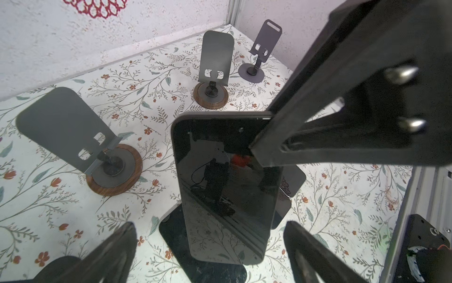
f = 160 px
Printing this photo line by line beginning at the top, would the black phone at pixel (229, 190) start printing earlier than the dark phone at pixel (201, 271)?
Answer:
yes
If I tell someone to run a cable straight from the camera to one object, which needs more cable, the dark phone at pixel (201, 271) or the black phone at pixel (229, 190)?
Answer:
the dark phone
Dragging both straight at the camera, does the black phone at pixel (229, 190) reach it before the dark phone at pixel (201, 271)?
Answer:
yes
